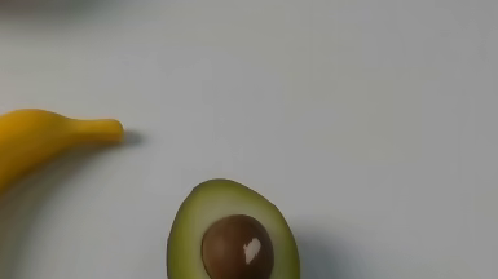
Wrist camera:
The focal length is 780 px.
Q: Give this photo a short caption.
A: Fruit on a pale surface
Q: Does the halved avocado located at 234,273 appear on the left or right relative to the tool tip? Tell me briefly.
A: Right, judging by the image.
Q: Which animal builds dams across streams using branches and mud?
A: The beaver
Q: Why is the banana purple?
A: It isn't purple; it's yellow.
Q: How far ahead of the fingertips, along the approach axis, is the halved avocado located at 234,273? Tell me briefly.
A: 0.191 m in the pointing direction.
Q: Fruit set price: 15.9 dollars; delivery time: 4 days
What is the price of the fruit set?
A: The fruit set costs 15.9 dollars.
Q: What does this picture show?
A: It shows a halved avocado with its pit at the bottom and part of a yellow banana at the left, both on a plain light grey surface.
